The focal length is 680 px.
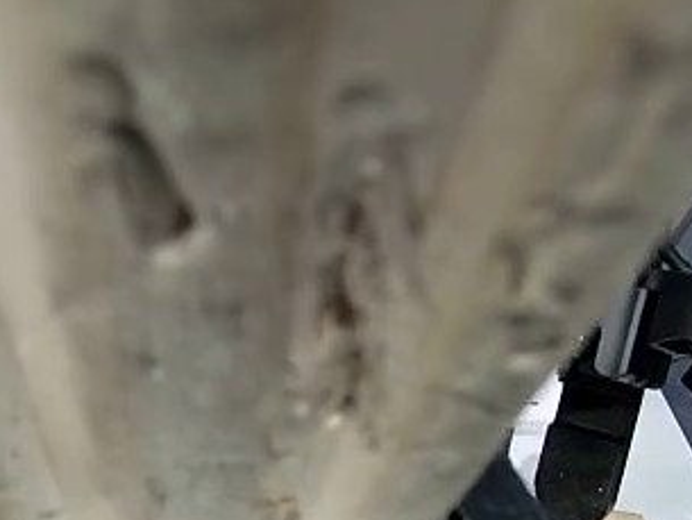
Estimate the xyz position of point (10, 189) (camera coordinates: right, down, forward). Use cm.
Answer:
(-2.1, -0.5, 4.1)

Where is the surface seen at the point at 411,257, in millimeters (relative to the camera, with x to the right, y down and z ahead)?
(4, 0, 48)

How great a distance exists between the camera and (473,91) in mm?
44

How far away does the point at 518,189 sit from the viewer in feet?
0.153

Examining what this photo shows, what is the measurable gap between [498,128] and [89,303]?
29 mm

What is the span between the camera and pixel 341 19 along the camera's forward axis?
0.040m

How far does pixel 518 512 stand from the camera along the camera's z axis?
66 mm

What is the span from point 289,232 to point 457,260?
12 millimetres

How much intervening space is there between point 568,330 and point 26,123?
39 mm

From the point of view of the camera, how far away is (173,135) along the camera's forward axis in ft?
0.133

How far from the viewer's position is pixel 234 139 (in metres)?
0.041

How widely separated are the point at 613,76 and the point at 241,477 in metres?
0.039

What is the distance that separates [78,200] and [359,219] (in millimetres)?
18

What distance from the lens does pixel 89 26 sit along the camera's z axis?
37 mm

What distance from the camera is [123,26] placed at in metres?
0.037

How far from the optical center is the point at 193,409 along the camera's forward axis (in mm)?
52

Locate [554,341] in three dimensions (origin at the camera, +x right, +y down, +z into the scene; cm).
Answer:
(1.4, 0.6, 5.2)
